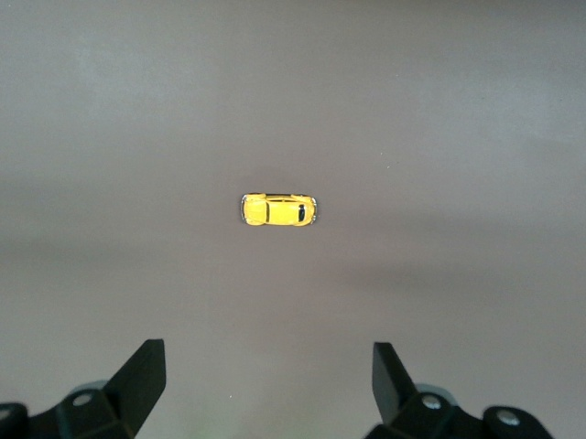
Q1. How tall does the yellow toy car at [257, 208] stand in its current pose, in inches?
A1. Around 1.6 inches

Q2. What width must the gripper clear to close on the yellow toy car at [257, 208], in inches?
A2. Around 1.8 inches

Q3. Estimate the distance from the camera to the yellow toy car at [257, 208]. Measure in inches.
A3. Around 20.3 inches

